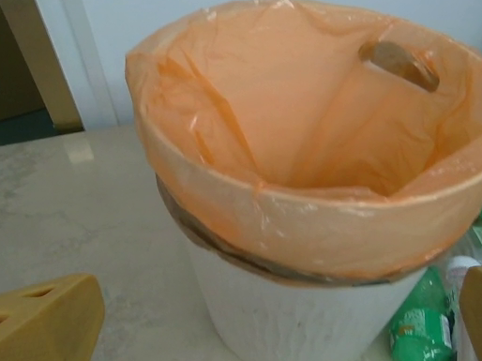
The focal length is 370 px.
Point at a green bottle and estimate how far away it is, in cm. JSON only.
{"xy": [419, 327], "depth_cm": 36.1}
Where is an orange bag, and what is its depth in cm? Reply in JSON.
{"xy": [321, 163], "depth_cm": 45.8}
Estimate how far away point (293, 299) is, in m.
0.23
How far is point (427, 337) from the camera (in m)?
0.35
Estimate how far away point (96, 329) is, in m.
0.09
